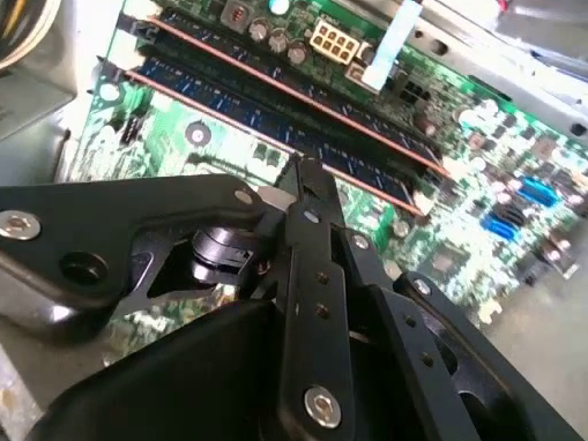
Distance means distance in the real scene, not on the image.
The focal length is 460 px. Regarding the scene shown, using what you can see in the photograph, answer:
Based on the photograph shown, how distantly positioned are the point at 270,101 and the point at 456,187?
0.337 feet

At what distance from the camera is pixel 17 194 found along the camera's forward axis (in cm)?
7.3

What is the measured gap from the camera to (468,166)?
0.731 ft

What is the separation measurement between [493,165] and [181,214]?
181 mm

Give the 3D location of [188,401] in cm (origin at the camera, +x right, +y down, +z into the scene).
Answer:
(-1.4, 2.4, 6.2)

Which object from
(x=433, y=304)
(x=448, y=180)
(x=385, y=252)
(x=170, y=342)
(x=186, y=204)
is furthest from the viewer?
(x=385, y=252)

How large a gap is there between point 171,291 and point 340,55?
0.130m

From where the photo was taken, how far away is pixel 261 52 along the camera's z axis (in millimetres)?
189

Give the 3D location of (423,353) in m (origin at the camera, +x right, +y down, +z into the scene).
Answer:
(0.023, 0.024, 0.083)

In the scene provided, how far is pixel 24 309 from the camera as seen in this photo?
0.210 ft

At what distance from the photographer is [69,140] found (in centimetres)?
22.2

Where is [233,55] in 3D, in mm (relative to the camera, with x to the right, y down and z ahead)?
(-23, -63, 172)

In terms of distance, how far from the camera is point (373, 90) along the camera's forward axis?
196 mm

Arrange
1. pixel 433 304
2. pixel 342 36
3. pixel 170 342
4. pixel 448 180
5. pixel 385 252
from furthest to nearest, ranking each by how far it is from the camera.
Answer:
1. pixel 385 252
2. pixel 448 180
3. pixel 342 36
4. pixel 433 304
5. pixel 170 342

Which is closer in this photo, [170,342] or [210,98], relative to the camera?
[170,342]

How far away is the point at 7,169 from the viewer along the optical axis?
17.6 centimetres

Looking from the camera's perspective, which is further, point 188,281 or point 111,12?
point 111,12

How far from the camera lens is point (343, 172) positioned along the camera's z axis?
0.629 feet

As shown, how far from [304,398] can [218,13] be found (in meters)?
0.169

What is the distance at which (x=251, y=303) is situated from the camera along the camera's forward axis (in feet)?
0.284

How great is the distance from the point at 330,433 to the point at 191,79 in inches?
6.25

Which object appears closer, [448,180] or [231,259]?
[231,259]

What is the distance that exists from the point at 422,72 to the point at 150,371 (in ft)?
0.589
